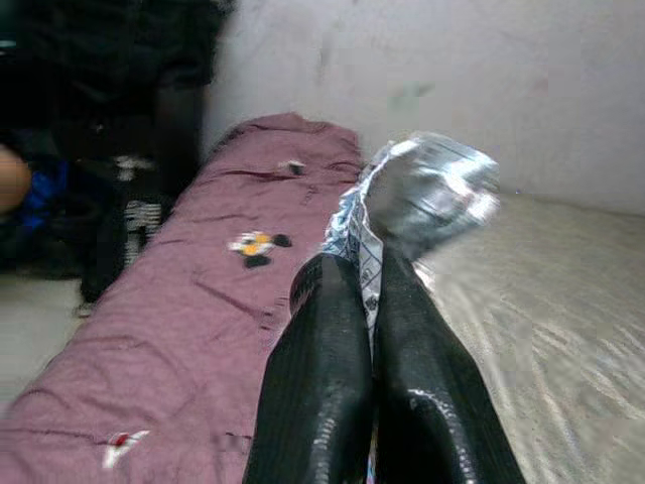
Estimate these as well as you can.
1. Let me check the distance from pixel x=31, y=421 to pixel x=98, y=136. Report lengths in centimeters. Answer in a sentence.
Going straight from pixel x=31, y=421 to pixel x=98, y=136 covers 83.2 cm.
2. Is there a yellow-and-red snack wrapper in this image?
No.
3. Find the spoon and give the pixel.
No spoon in view, so I can't say.
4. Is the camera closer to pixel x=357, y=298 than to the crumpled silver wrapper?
Yes.
